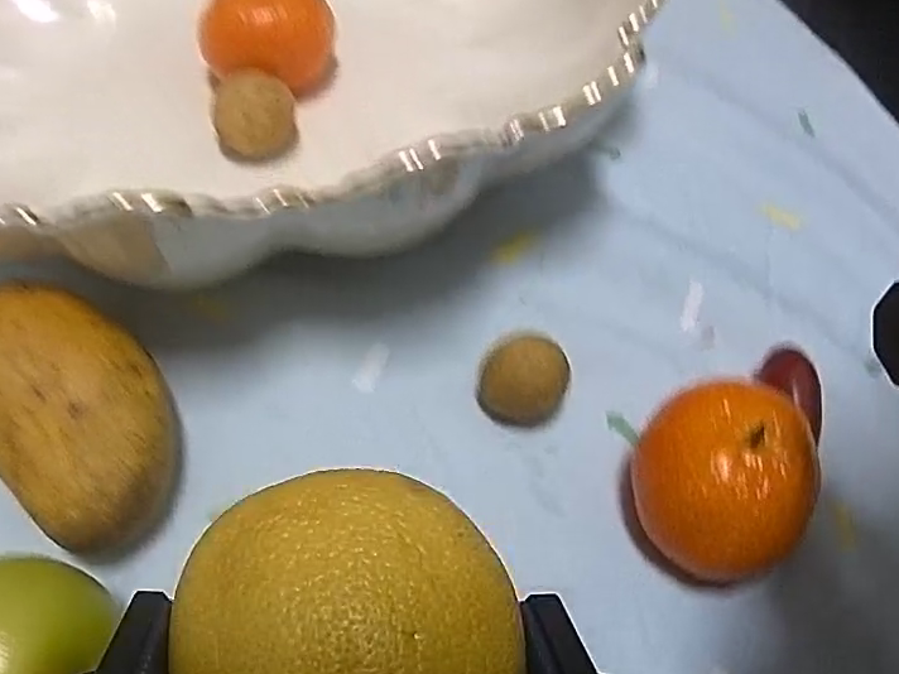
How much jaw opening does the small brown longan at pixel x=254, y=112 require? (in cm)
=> Close to 2.6 cm.
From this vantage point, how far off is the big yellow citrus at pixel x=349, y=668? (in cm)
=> 8.7 cm from the camera.
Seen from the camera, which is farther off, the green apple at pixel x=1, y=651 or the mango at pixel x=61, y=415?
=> Looks like the mango.
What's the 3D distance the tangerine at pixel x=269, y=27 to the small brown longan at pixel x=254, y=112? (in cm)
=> About 3.3 cm, straight-line.
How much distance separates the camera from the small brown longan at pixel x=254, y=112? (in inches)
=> It's about 8.5 in away.
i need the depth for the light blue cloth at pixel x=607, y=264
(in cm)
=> Depth: 21.5 cm.
